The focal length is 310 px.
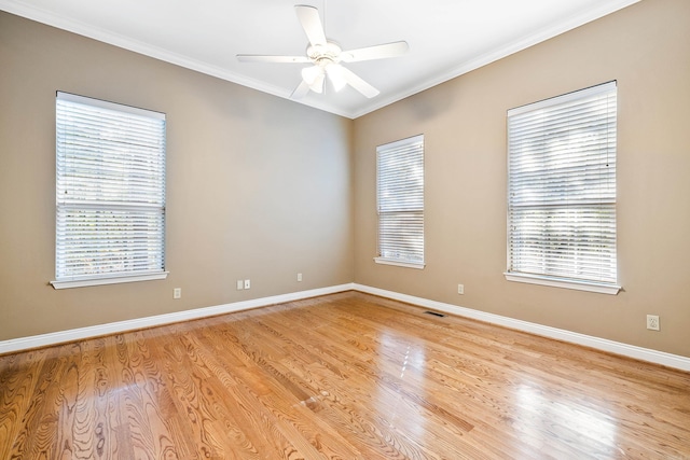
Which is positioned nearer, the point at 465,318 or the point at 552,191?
the point at 552,191

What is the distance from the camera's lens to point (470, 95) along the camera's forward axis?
370 cm

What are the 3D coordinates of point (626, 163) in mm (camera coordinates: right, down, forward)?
(2404, -570, 2629)

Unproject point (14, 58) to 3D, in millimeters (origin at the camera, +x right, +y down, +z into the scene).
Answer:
(-2918, -1514, 2723)

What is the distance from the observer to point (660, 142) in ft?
8.11

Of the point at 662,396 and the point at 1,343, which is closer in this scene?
the point at 662,396

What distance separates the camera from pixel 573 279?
294 centimetres

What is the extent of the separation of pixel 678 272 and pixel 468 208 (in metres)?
1.83

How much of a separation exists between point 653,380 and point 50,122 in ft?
17.8

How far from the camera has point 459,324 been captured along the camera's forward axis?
11.5 feet

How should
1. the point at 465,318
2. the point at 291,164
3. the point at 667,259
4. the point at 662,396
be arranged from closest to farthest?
the point at 662,396, the point at 667,259, the point at 465,318, the point at 291,164

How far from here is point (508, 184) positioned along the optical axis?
3377 millimetres

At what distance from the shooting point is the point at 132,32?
3.09 meters

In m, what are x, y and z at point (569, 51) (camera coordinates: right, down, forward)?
(2.14, -1.70, 2.93)

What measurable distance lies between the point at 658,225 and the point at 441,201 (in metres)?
2.02

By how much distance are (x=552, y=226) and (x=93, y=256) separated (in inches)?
181

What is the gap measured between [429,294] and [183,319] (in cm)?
310

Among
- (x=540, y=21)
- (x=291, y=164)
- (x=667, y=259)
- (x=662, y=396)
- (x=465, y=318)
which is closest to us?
(x=662, y=396)

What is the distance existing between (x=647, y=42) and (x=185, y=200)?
4634 millimetres

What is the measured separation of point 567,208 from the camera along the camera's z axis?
2969 millimetres

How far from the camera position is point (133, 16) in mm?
2861

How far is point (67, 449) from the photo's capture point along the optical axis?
1.56m

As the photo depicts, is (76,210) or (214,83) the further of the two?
(214,83)
